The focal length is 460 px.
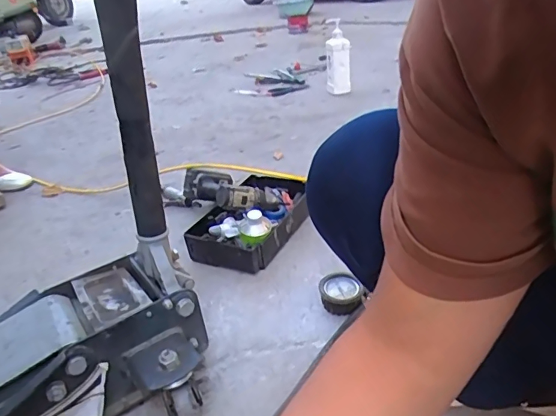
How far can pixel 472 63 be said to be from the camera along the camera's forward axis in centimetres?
21.6

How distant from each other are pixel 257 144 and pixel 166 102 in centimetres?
71.3

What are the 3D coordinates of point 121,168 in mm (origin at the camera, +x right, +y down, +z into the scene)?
(-492, -123, 1452)

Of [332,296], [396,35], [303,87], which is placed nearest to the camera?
[332,296]

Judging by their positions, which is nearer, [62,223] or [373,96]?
[62,223]

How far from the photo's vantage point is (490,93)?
0.700 feet

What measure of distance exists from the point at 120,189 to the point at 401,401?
114.7 centimetres

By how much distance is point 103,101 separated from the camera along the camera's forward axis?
7.379 feet

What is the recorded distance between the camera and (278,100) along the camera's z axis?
1807mm

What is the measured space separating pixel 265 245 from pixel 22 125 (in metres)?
1.58

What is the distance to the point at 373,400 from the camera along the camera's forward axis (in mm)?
316

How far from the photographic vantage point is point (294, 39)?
8.716 ft

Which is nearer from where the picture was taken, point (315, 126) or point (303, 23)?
point (315, 126)

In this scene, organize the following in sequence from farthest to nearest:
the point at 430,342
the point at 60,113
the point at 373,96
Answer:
the point at 60,113
the point at 373,96
the point at 430,342

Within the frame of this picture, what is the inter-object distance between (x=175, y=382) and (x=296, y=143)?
965 millimetres

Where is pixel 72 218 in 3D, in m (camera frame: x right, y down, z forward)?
(-0.556, 0.029, 1.245)

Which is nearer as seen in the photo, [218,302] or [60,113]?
[218,302]

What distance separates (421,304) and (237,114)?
1.56 metres

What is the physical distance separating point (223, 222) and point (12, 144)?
1308mm

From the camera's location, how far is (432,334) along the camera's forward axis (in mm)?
313

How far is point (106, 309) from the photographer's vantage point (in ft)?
2.27

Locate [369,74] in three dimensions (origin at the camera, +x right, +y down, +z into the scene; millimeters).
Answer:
(374, -547, 1908)

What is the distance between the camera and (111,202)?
1.29m
